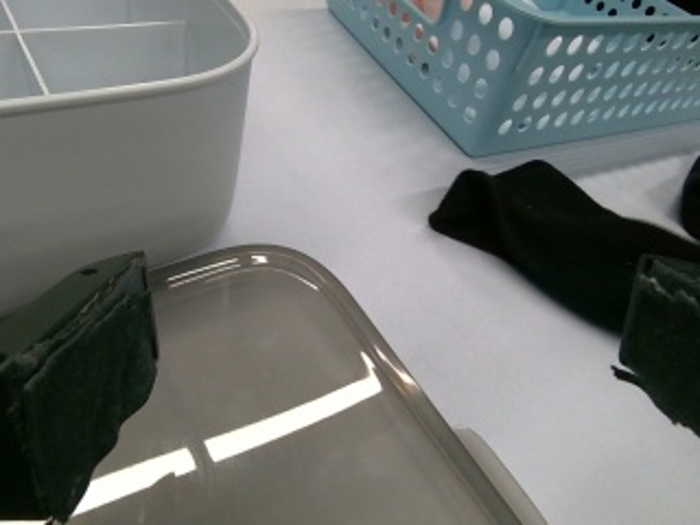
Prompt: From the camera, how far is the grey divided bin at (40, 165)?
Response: 0.116 m.

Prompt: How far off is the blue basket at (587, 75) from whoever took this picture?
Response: 0.255 m.

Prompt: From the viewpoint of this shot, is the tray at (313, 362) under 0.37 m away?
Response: Yes.

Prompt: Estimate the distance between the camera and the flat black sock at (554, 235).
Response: 0.217 m.

